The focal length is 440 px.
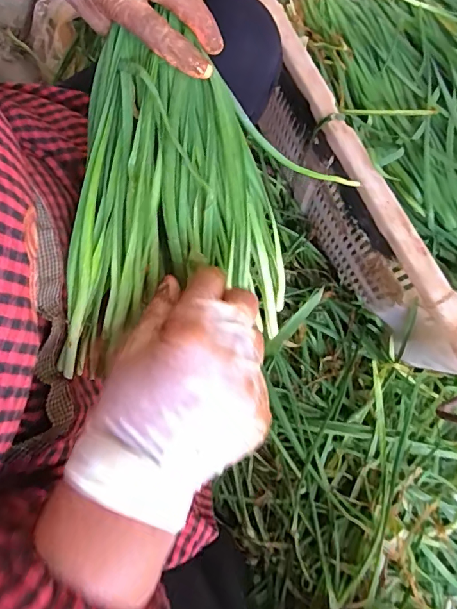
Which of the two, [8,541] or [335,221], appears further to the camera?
[335,221]

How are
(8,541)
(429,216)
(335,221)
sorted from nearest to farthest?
(8,541)
(429,216)
(335,221)

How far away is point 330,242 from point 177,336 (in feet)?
1.67

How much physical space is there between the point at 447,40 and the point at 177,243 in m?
0.57

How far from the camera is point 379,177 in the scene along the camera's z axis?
1.512 ft

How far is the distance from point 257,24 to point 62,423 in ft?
1.39

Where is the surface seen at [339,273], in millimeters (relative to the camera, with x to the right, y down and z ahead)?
(174, -66, 742)

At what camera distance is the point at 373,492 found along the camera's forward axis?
0.66 meters

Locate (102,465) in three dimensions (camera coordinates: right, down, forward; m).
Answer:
(-0.062, 0.070, 0.232)

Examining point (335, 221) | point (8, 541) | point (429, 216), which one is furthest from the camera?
point (335, 221)

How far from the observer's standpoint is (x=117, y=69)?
11.12 inches

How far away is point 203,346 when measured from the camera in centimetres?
24.1

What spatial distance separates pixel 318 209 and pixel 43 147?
0.44 meters

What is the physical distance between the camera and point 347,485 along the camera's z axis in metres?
0.67

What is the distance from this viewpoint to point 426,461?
2.301 feet

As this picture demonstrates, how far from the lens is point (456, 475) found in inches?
28.77

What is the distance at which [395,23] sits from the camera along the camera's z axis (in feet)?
2.00

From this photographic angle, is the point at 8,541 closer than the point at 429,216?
Yes

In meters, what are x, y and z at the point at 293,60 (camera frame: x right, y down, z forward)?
(0.077, -0.291, 0.475)

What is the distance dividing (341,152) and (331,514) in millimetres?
455

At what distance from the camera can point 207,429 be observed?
248 mm

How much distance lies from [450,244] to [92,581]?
0.53 metres
